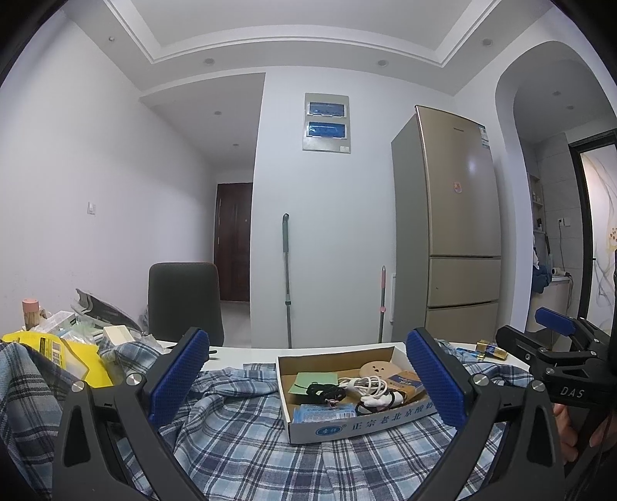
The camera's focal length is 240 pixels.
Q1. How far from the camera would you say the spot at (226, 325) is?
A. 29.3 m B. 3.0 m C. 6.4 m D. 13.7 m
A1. B

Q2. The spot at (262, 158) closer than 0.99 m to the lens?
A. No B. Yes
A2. A

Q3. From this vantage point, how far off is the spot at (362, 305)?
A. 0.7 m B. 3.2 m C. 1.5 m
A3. C

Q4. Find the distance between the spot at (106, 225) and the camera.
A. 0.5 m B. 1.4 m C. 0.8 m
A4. B

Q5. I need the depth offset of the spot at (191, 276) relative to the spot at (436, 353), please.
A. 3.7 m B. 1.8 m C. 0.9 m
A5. C

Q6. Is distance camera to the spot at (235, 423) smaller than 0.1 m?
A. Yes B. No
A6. B

